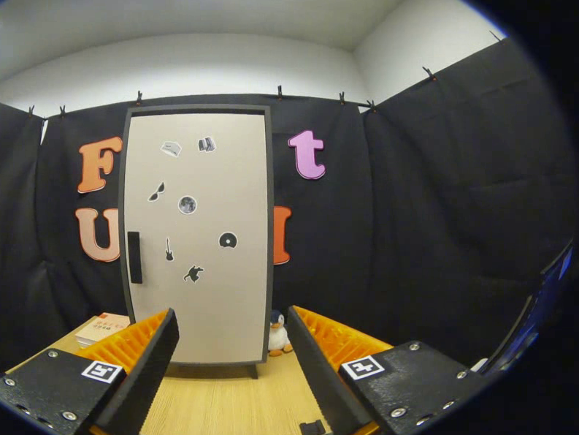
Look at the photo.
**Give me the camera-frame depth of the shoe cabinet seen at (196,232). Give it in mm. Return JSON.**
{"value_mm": 507}

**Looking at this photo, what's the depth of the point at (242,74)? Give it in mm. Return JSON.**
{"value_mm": 1217}

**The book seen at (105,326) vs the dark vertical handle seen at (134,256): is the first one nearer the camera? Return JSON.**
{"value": false}

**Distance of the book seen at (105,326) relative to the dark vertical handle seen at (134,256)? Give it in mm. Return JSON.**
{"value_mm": 489}

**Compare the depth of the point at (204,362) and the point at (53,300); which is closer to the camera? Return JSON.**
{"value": "point at (204,362)"}

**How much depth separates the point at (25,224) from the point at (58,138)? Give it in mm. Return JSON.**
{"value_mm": 159}

